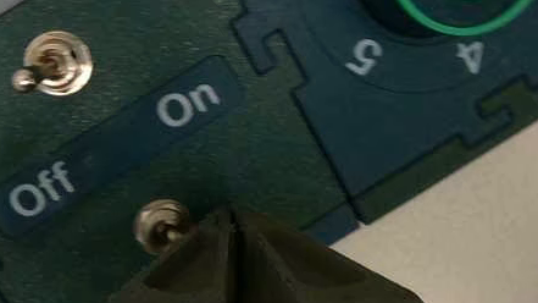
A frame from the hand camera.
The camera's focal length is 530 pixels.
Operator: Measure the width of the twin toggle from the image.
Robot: 0.017 m
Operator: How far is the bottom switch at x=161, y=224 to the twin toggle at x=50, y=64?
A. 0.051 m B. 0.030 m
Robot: A
